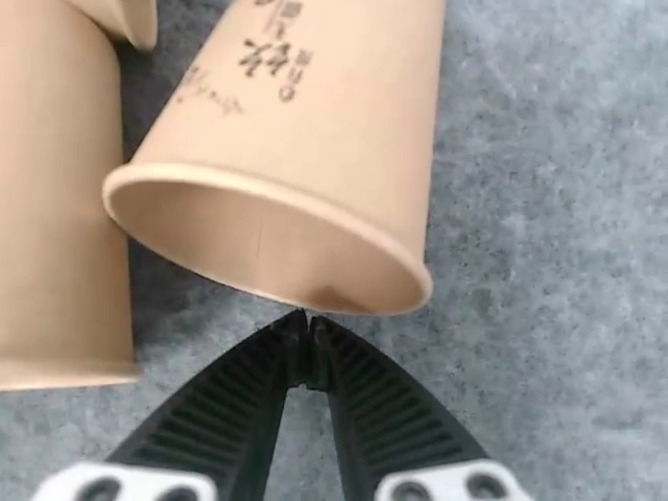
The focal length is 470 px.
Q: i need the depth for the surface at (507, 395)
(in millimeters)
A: 145
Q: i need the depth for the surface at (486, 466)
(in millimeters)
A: 78
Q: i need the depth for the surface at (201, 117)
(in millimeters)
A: 77
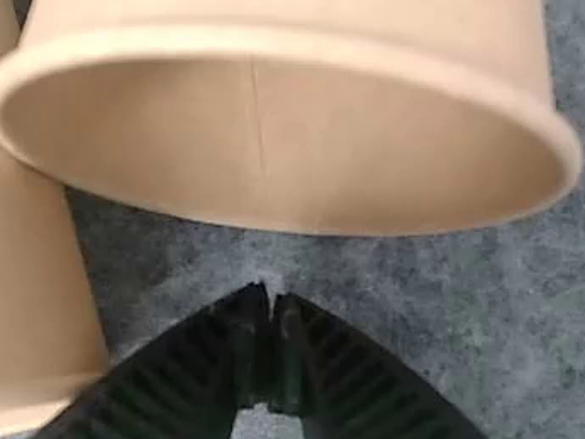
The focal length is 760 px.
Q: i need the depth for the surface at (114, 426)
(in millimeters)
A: 94
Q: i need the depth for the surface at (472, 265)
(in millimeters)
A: 131
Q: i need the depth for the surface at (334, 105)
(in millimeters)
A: 134
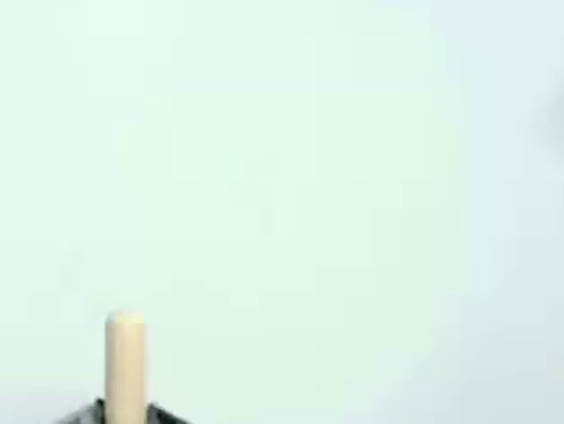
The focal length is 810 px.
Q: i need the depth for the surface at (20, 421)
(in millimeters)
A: 447
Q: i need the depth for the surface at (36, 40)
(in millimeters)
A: 392
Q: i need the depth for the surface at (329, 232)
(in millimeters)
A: 433
